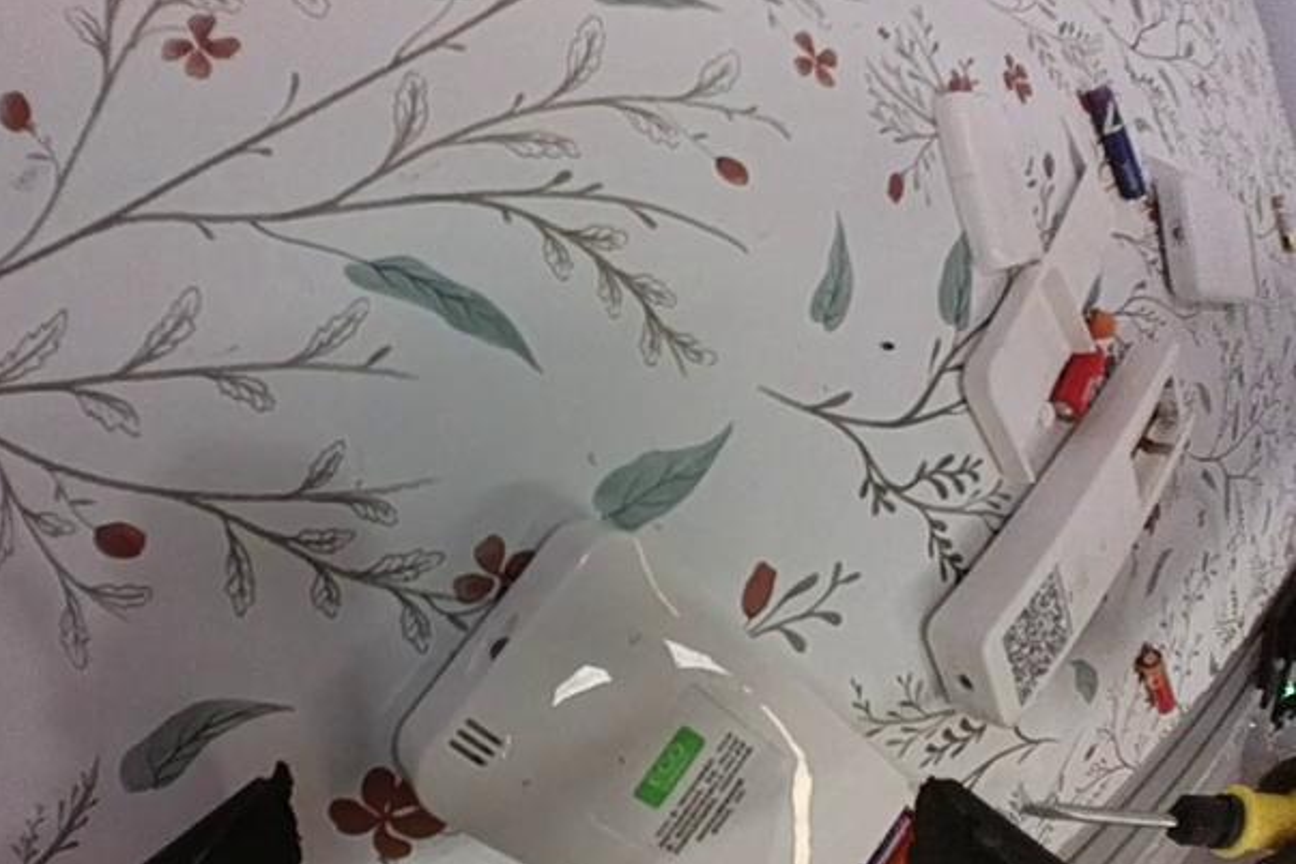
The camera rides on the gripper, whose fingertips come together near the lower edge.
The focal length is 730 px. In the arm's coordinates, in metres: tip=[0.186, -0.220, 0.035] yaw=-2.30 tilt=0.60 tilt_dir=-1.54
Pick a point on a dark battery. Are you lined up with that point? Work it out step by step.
Dark battery: at (1097, 102)
Where the gripper would land if lowered straight down: (559, 783)
Error right in the image ≈ 0.212 m
Error up in the image ≈ 0.176 m
Image right, in the arm's axes = (cos(yaw), sin(yaw)) = (cos(-2.30), sin(-2.30)) = (-0.666, -0.746)
Image up, in the arm's axes = (-sin(yaw), cos(yaw)) = (0.746, -0.666)
Move = error right × image right + error up × image up = 0.212 × (-0.666, -0.746) + 0.176 × (0.746, -0.666) = (-0.010, -0.275) m
Goal = tip + move = (0.186, -0.220) + (-0.010, -0.275) = (0.176, -0.495) m
Distance to move = √((-0.010)² + (-0.275)²) = 0.275 m
Lined up (within 0.02 m)? 0.275 ≥ 0.02, so no
